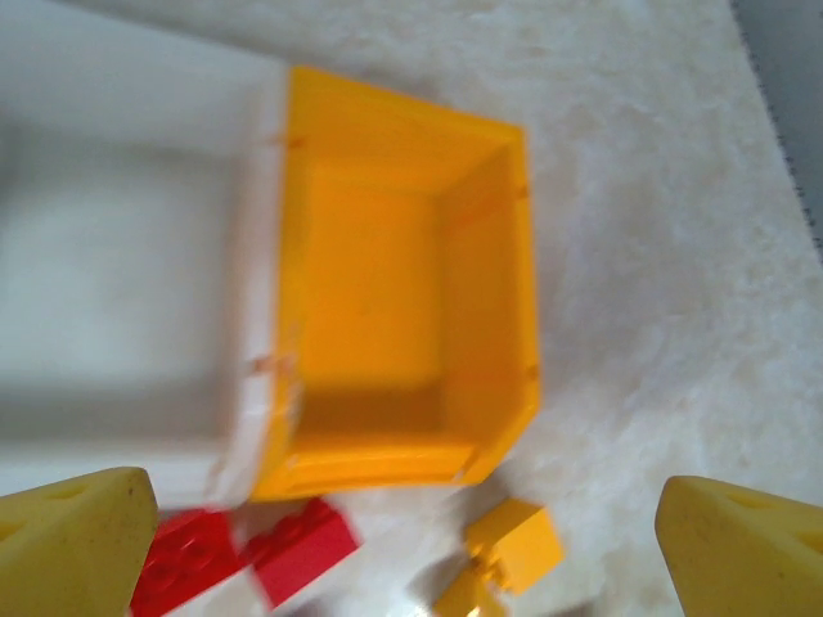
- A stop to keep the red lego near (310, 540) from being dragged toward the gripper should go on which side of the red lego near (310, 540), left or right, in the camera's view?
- Right
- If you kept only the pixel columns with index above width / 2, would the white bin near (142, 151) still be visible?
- No
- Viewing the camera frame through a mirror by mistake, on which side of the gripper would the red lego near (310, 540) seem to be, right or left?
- Right
